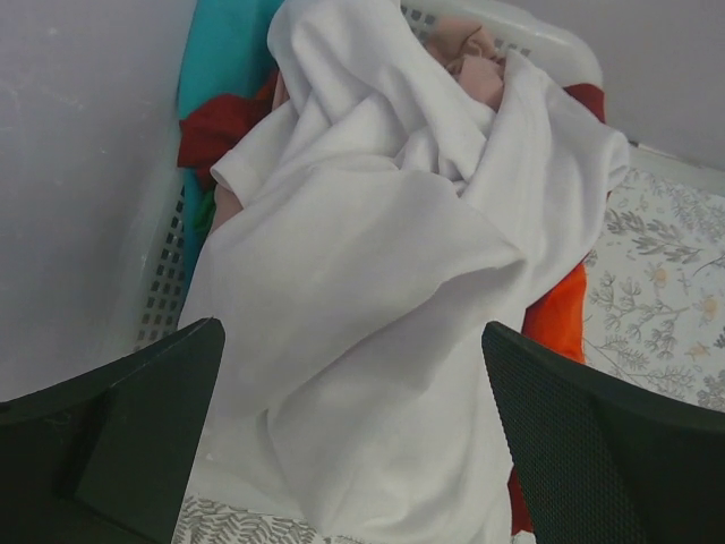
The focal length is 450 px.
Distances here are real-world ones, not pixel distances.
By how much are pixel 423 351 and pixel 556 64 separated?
0.25 meters

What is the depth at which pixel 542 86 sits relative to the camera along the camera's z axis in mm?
304

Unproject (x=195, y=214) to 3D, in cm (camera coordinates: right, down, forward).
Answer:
(-10.3, -4.0, 28.8)

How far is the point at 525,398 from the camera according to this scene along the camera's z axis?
0.368 ft

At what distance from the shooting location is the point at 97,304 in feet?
0.78

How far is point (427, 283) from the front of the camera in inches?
6.35

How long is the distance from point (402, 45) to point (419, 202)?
9.4 cm

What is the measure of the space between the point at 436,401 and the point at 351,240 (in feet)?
0.25

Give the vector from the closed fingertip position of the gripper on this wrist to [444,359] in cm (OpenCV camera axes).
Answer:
(3.7, 1.5, 2.6)

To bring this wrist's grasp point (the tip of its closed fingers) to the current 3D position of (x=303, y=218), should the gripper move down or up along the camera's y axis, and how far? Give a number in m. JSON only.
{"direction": "up", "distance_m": 0.041}

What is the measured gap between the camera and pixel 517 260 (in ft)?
0.53

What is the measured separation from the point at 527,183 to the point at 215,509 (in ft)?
1.09

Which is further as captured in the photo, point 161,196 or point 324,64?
point 161,196

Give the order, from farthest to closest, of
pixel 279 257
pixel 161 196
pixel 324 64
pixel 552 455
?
pixel 161 196, pixel 324 64, pixel 279 257, pixel 552 455

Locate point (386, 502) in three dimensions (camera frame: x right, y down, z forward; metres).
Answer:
(0.014, 0.095, 0.186)

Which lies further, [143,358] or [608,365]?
[608,365]

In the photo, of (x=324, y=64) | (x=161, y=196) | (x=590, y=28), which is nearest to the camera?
(x=324, y=64)

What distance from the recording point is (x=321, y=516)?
17.7 centimetres

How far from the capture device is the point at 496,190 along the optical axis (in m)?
0.22

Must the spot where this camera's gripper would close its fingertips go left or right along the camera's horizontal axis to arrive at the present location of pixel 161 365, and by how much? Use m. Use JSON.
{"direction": "left", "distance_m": 0.044}

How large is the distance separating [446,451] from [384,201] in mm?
113

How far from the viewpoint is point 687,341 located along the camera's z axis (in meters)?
0.41

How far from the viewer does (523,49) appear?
30.8cm

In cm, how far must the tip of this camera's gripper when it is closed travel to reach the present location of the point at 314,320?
3.2

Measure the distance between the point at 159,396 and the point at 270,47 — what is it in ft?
0.78

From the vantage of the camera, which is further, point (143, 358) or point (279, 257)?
point (279, 257)

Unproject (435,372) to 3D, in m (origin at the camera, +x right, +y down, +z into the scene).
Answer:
(0.033, 0.039, 0.179)
